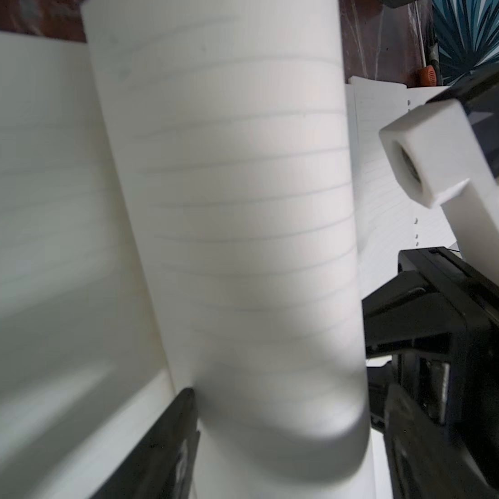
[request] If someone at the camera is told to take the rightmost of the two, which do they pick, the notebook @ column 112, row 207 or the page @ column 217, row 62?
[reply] the page
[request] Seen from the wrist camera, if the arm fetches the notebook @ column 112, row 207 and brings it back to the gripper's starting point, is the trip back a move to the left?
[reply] no
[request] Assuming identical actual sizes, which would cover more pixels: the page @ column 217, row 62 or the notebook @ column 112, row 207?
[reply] the page
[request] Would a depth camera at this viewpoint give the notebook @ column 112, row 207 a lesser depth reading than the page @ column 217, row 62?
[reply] no
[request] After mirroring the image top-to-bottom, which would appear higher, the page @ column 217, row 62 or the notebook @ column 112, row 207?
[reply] the notebook
